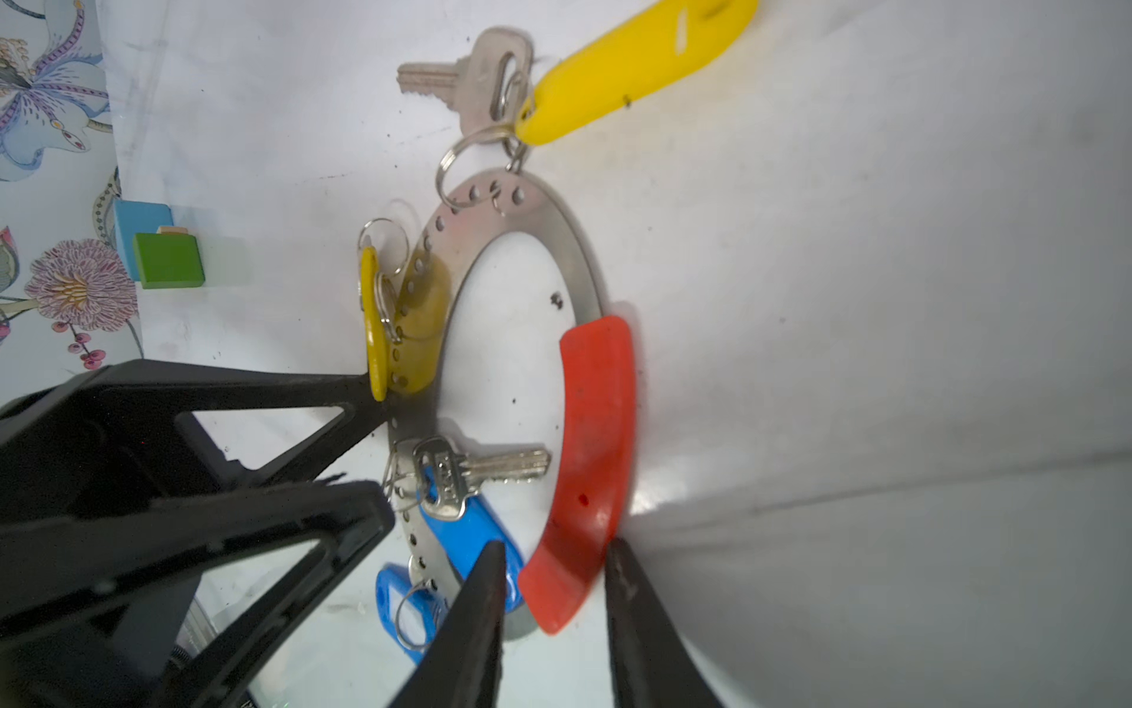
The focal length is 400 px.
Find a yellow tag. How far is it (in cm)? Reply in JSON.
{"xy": [681, 33], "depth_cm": 7.2}
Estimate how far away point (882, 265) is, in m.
0.062
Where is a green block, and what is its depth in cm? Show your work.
Pixel: (167, 254)
Edges: (167, 234), (169, 287)
Size in pixels = √((169 - 167)² + (287 - 234)²) = 53 px
True size ≈ 3.3 cm
Depth = focal length × true size / size in pixels = 400 × 3.3 / 53 = 24.9 cm
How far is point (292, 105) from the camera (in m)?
0.167
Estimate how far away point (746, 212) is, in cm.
7.2
